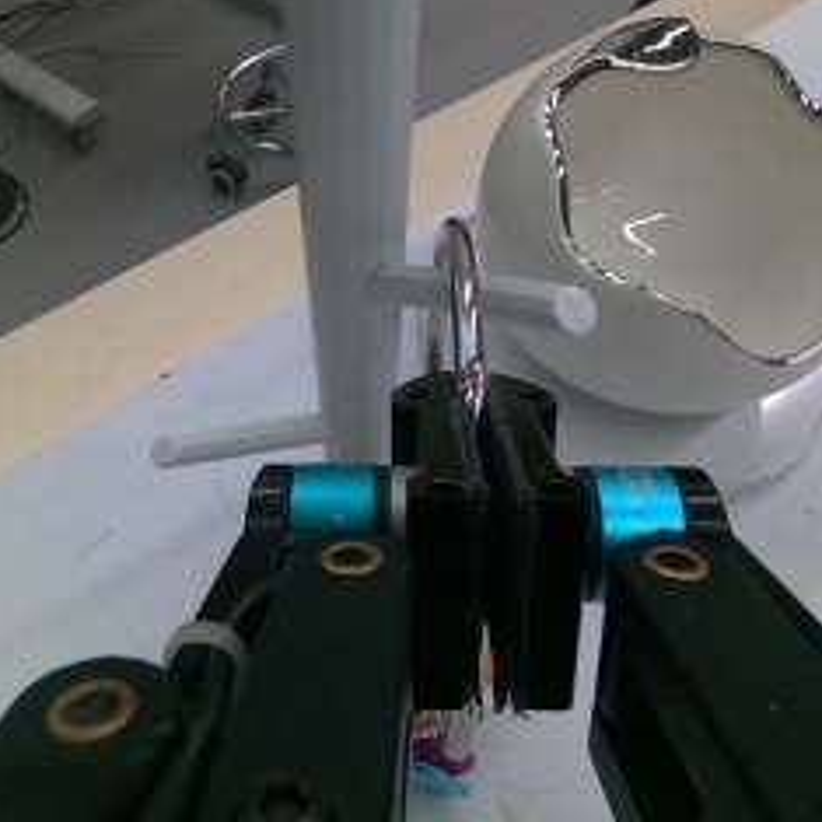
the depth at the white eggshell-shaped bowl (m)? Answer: Around 0.291 m.
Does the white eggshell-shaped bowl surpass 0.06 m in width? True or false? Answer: True.
